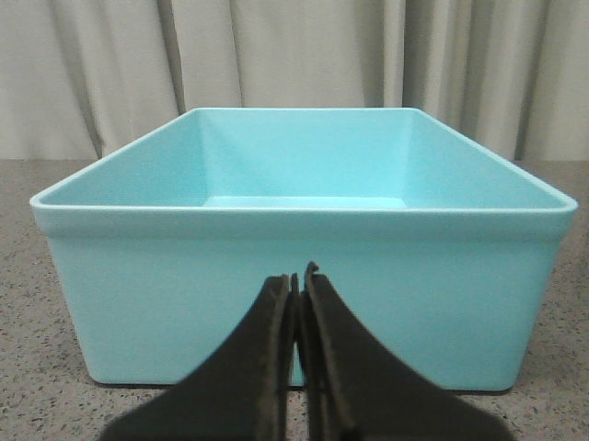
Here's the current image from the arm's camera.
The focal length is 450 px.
Work out whether the point at (x=177, y=192) or the point at (x=210, y=317) is the more distant one.
Answer: the point at (x=177, y=192)
Which of the point at (x=285, y=175) and the point at (x=544, y=376) is at the greater distance from the camera?
Answer: the point at (x=285, y=175)
How far away does the point at (x=332, y=147) sit from the point where this was shot, in m?
Answer: roughly 0.49 m
Depth to the point at (x=347, y=91), please. Report lengths in m.
Answer: roughly 0.65 m
Could you estimate how far the point at (x=86, y=16) is from the camera, in m?
Answer: roughly 0.63 m
I'm wondering how far the point at (x=544, y=376) is from the point at (x=86, y=16). Report lengths in m.
Answer: roughly 0.67 m
